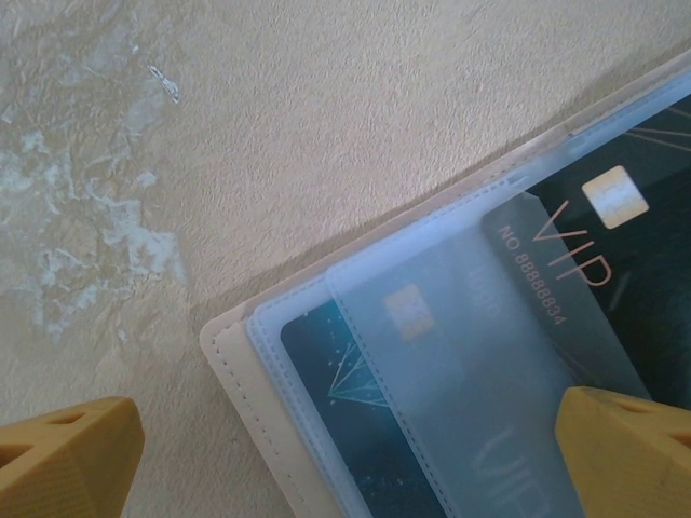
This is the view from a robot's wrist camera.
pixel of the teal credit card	362,405
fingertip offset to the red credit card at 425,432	No red credit card visible
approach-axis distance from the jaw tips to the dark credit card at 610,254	1.1 centimeters
